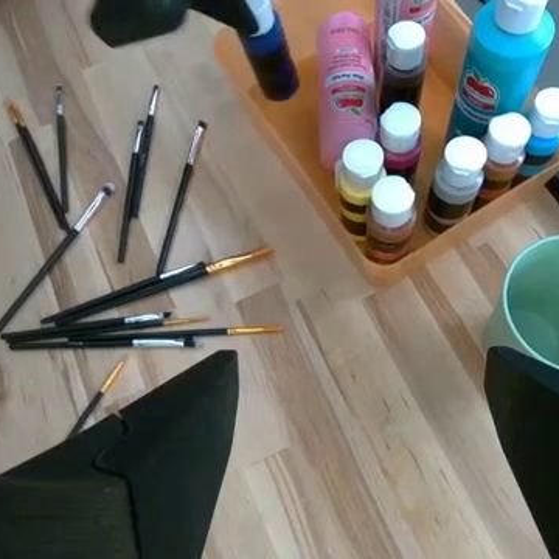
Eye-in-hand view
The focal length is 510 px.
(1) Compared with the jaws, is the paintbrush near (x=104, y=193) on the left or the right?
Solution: left
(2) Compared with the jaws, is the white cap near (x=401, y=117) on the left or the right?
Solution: right
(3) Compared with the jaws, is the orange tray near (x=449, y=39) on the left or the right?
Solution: right
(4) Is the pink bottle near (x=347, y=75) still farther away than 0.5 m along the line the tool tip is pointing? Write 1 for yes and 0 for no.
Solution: 0
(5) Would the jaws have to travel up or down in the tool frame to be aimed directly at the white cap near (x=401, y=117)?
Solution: up
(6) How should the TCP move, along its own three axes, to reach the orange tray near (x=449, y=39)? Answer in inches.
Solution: right 3.8 in / up 3.8 in / forward 15.0 in
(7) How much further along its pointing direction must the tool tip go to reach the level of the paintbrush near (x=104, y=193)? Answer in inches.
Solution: 13.6 in
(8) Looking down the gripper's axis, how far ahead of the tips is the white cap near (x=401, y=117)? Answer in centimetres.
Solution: 25.4 cm
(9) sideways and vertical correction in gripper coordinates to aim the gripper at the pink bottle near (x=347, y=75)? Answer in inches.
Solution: right 0.3 in / up 2.6 in
